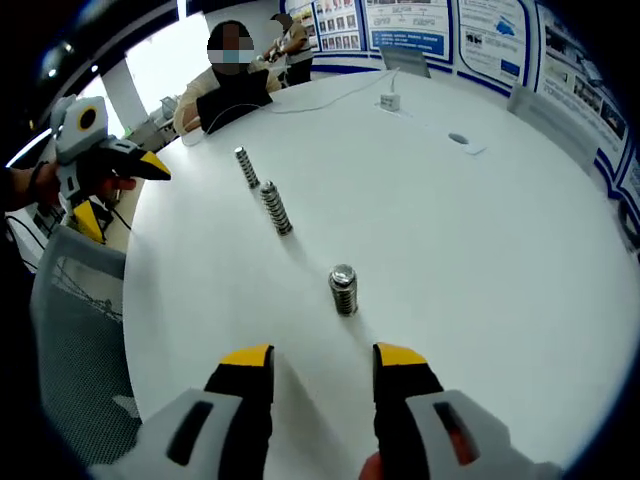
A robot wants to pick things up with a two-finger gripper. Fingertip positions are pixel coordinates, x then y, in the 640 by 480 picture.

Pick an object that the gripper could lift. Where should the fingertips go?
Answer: [[317, 299], [372, 292]]

